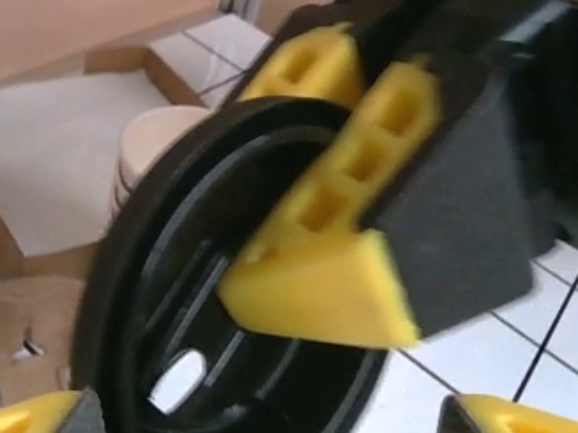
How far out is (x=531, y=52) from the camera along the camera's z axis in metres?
0.133

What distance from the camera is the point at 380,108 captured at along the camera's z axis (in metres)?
0.140

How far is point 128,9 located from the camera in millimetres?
754

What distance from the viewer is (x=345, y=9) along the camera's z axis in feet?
0.542

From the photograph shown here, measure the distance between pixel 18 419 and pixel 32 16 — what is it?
0.638 metres

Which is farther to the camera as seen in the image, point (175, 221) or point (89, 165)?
point (89, 165)

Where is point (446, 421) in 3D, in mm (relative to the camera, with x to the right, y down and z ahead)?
(22, 28, 100)

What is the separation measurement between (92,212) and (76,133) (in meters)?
0.089

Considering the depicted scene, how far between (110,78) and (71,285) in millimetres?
257

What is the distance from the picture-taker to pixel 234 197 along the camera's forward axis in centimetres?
13.6

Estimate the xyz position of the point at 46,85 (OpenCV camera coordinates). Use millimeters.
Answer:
(-212, -114, 596)

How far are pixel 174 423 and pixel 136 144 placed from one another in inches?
10.57

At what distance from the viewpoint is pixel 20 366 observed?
437 mm

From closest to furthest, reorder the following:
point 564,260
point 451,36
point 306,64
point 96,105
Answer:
point 451,36, point 306,64, point 96,105, point 564,260

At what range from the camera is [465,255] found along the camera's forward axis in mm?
142

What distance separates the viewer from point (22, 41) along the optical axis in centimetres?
65.1

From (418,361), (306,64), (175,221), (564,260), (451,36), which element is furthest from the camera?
(564,260)

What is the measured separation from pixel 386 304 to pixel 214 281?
0.034 m

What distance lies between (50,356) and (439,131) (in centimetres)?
38.1

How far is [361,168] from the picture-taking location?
13.9cm

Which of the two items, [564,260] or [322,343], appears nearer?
[322,343]

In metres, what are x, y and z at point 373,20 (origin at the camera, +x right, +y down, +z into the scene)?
(0.019, -0.045, 0.157)

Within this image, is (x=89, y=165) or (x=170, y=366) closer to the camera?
(x=170, y=366)
